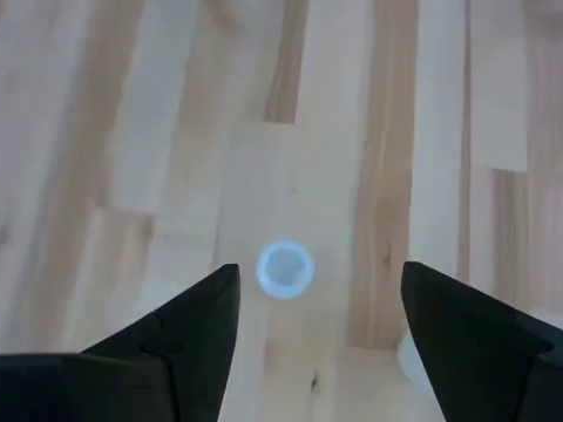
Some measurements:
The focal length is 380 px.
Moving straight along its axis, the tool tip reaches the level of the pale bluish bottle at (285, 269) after 0.08 m.
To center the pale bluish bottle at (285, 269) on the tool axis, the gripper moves 0.01 m to the left and 0.04 m down.
